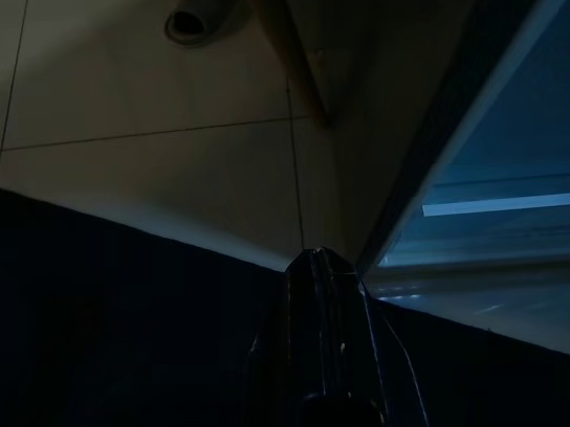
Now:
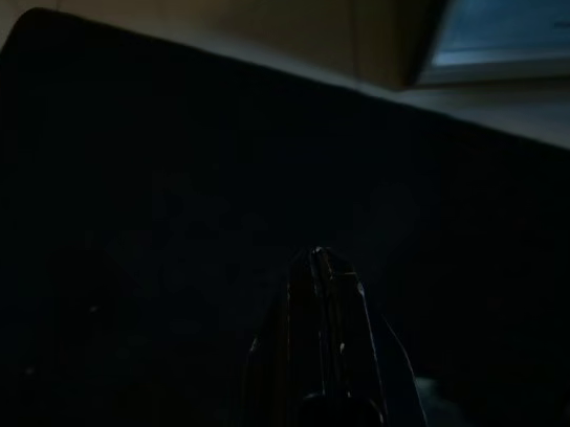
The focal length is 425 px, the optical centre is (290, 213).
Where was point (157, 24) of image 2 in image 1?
[99, 199]
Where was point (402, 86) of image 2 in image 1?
hidden
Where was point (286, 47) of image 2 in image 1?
[232, 226]
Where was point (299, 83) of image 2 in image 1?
[245, 267]
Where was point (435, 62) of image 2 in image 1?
[379, 265]
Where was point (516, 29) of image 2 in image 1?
[456, 237]
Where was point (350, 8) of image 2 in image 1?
[295, 183]
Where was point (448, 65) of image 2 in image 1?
[393, 267]
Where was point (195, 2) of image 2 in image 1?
[138, 175]
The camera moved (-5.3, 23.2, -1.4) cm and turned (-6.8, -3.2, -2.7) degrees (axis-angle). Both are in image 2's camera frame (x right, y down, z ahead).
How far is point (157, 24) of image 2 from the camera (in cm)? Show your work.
Match in image 1: (99, 199)
Lens distortion: small
Without the rotation = (99, 199) rotated by (6.8, 3.2, 2.7) degrees = (127, 141)
Disparity in y = 141 - 24 = 117 px
Pixels from centre = 141 - 213 = -72 px
Depth = (focal length × move down - pixels from centre × move ahead) / disparity = (425 × 23.2 - (-72) × (-1.4)) / 117 = (9860 - 100.8) / 117 = 9759.2 / 117 = 83.4 cm
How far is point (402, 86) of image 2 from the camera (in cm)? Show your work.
Match in image 1: hidden, so can't triangulate
Estimated depth ≈ 70.8 cm
